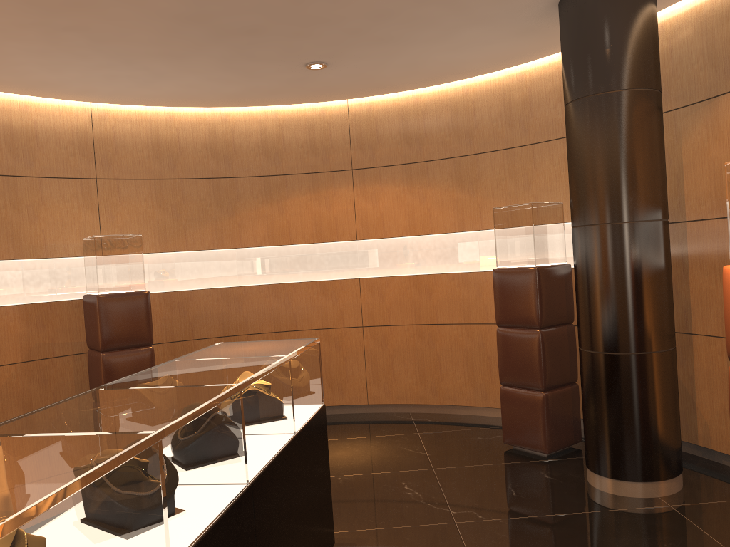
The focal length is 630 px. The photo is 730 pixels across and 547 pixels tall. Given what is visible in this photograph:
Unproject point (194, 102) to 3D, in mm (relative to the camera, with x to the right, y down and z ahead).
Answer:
(-1688, -1695, 6249)

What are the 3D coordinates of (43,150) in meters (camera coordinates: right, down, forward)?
(-2.96, -1.13, 5.83)

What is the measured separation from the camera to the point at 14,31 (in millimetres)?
4193

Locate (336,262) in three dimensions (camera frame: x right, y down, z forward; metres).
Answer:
(-0.30, -0.12, 6.72)

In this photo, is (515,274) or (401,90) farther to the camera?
(401,90)

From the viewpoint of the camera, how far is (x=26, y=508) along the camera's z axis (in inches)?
46.7

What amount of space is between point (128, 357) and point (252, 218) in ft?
6.57

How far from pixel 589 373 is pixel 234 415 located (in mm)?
2820

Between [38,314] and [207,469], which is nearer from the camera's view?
[207,469]

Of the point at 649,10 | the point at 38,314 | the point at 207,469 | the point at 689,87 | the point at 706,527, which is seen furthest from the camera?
the point at 38,314

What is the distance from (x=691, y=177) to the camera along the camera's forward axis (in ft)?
15.0

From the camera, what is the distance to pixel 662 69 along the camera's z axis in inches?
187

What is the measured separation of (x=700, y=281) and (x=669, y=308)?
0.68 meters

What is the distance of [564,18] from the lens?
13.9 ft

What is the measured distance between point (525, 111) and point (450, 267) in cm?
165

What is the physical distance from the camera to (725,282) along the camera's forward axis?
3.07 metres

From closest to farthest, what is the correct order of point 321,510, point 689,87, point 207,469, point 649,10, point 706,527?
1. point 207,469
2. point 321,510
3. point 706,527
4. point 649,10
5. point 689,87

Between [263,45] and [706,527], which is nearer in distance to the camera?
[706,527]

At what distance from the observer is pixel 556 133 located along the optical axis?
5.62 m

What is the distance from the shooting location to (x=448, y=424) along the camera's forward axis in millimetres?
6093

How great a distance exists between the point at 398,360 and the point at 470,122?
2.53 meters

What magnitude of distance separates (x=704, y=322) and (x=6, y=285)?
570 centimetres

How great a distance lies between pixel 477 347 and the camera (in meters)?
6.26
